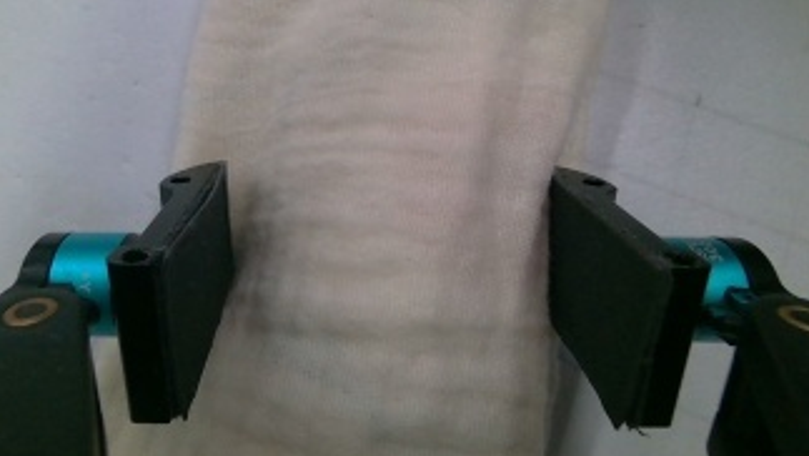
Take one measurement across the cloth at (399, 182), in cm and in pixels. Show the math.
Real size ≈ 6.5 cm
Edge pixels: (177, 152), (544, 203)
Size in the image = sqrt((544 - 177)^2 + (203 - 152)^2) = 371 px
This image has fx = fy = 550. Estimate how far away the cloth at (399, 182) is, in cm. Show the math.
Depth = focal length * real size / size in the image = 550 * 6.5 / 371 = 9.6 cm
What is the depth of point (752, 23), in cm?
11.8
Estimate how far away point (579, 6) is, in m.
0.095
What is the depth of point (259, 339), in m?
0.085
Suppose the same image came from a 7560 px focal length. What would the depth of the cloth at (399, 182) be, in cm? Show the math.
Depth = focal length * real size / size in the image = 7560 * 6.5 / 371 = 132.5 cm
